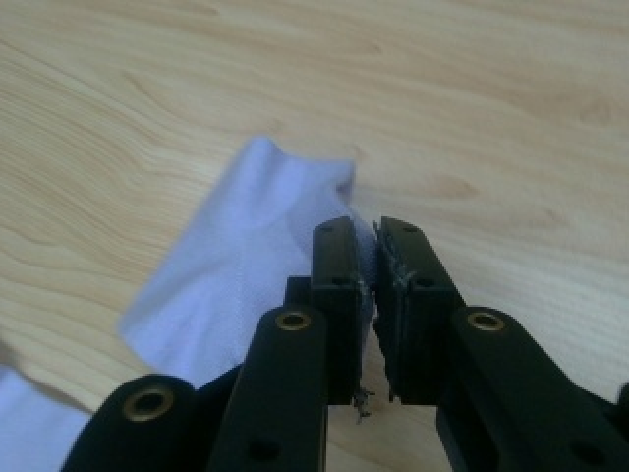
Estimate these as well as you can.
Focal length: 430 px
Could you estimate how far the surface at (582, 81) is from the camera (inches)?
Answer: Estimated at 7.7 inches.
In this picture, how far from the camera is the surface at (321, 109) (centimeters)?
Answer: Around 20.6 centimeters.
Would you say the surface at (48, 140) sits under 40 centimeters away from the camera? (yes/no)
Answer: yes
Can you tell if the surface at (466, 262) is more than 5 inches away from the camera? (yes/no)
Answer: yes
